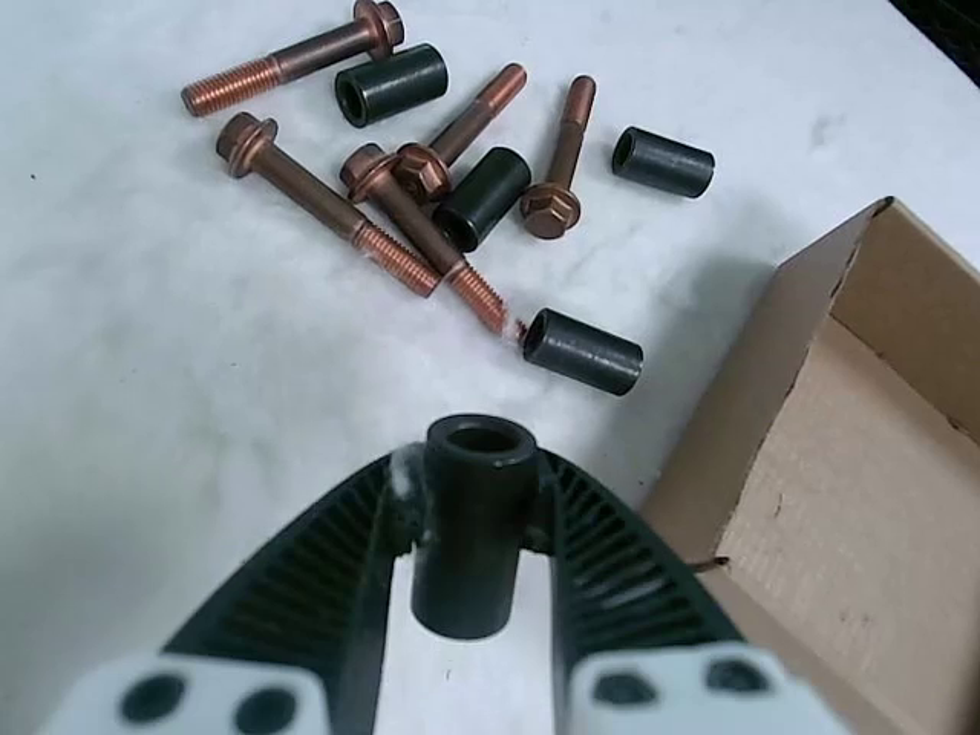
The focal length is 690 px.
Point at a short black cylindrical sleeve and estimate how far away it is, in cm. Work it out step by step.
Pixel: (470, 536)
Opposite edges: (468, 638), (488, 416)
Apparent size = √((488 - 468)² + (638 - 416)²) = 223 px
True size ≈ 4.0 cm
Depth = focal length × true size / apparent size = 690 × 4.0 / 223 = 12.4 cm
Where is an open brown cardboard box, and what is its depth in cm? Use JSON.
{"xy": [858, 461], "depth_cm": 26.3}
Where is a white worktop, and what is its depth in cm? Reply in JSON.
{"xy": [140, 352], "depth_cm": 18.3}
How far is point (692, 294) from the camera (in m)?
0.27
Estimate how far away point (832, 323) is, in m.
0.28
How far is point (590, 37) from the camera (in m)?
0.30
